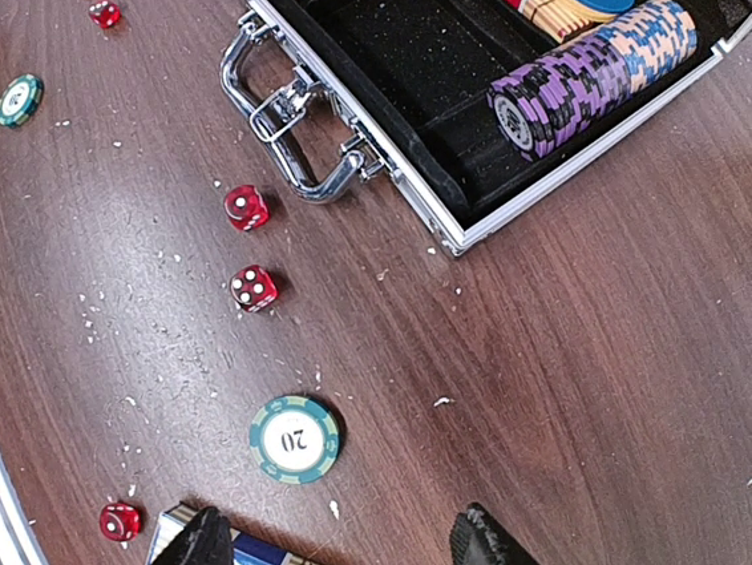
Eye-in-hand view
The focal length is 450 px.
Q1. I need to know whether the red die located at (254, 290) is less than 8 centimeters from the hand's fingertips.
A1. No

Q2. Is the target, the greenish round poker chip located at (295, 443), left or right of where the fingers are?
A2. For the greenish round poker chip located at (295, 443), it's left.

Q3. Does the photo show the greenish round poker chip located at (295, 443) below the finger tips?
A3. No.

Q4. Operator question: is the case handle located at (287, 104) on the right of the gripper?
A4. No

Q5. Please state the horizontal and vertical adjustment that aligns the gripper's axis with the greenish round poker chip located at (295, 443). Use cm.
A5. To line the gripper up with the greenish round poker chip located at (295, 443) in its own frame, it should move 2 centimeters left and 5 centimeters down.

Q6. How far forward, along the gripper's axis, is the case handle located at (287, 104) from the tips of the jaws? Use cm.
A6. Roughly 15 centimeters ahead of the tips.

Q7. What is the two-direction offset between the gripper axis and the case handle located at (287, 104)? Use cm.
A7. To line the gripper up with the case handle located at (287, 104) in its own frame, it should move 2 centimeters left and 9 centimeters up.

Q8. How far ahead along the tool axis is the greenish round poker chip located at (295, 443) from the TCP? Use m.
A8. It's 0.08 meters.

